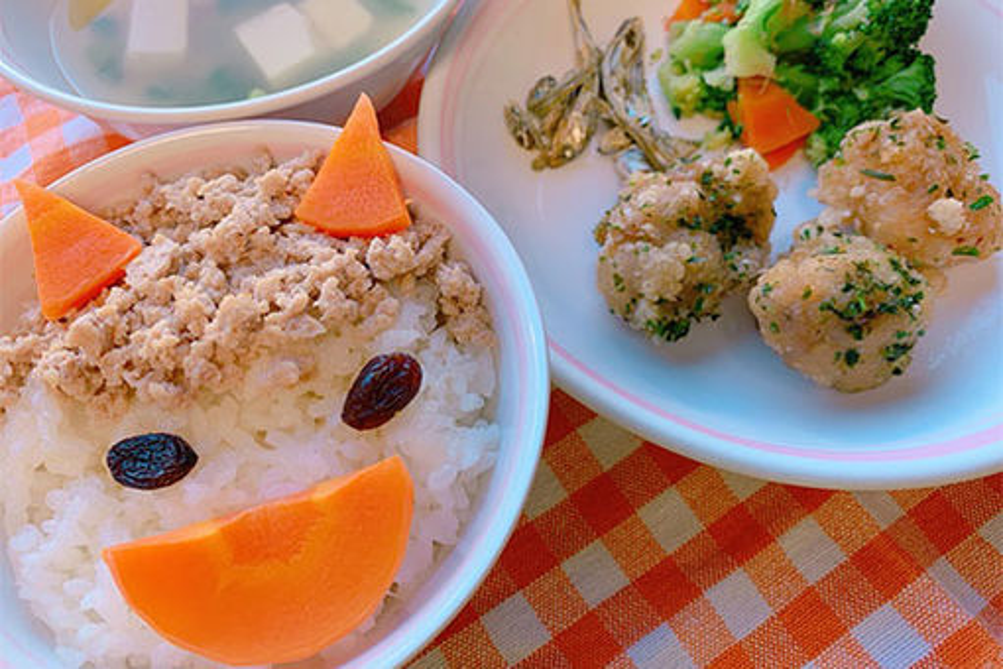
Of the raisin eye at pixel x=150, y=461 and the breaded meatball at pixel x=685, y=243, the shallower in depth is the raisin eye.
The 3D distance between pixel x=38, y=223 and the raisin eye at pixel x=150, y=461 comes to five centimetres.
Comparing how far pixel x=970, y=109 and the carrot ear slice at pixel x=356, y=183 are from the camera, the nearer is the carrot ear slice at pixel x=356, y=183.
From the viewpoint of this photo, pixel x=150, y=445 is twenty-four centimetres away.
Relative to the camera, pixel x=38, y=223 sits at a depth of twenty-five centimetres.
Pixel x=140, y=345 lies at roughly twenty-four centimetres from the camera.
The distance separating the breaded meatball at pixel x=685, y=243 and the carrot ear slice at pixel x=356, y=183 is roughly seven centimetres.
